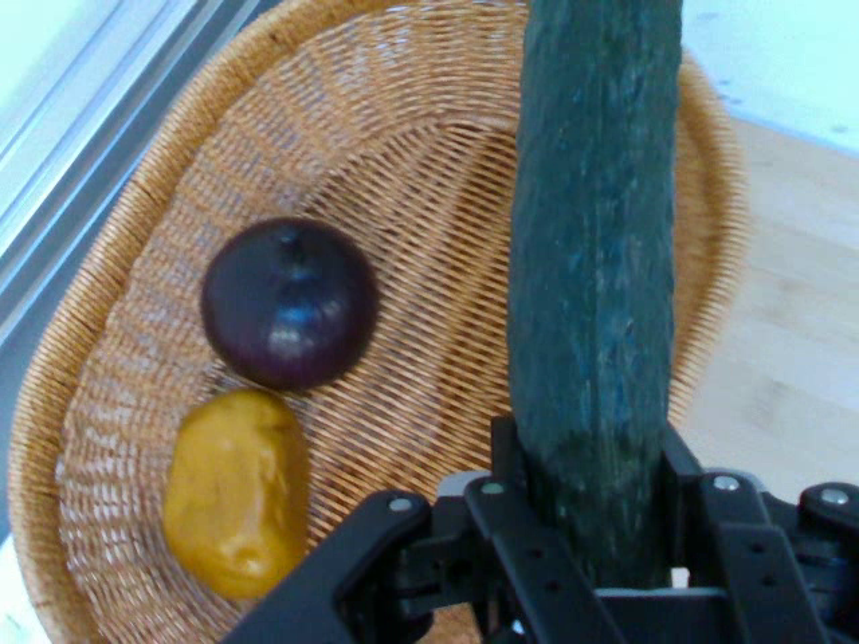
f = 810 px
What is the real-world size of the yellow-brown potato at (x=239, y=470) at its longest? Maybe 8.9 cm.
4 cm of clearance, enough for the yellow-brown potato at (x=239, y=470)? No
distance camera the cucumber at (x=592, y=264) Approximately 14.7 cm.
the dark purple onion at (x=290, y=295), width Around 7.7 cm across.
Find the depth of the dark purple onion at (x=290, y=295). 34.6 cm or so.
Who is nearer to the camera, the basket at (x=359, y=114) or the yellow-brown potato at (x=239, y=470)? The closer one is the yellow-brown potato.
